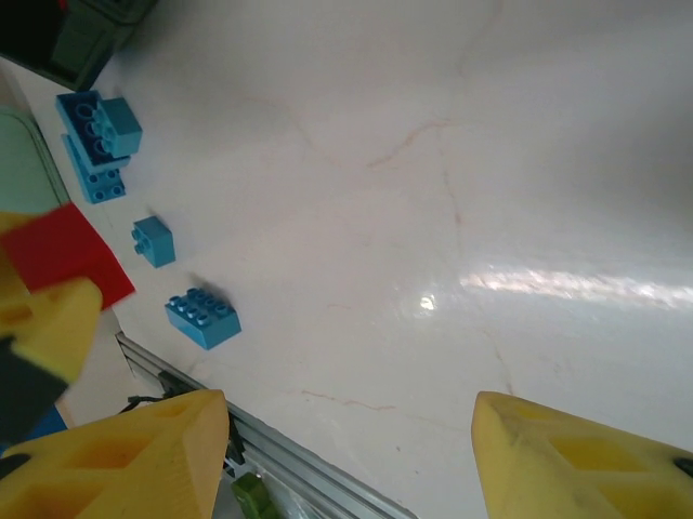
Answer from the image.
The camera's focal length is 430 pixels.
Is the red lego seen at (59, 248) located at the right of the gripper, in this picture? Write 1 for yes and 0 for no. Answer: 0
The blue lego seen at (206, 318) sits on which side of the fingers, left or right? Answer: left
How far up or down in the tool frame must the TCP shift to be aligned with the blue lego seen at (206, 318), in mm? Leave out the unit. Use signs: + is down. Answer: 111
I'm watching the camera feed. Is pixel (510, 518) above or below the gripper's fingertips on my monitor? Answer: below
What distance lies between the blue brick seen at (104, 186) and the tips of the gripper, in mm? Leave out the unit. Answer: 387
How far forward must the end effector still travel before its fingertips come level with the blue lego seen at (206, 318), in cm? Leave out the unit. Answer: 19.6
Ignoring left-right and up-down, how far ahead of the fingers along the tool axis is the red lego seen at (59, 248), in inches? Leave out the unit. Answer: 3.3
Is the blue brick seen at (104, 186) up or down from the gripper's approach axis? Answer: down
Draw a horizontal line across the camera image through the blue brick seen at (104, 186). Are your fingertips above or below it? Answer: below
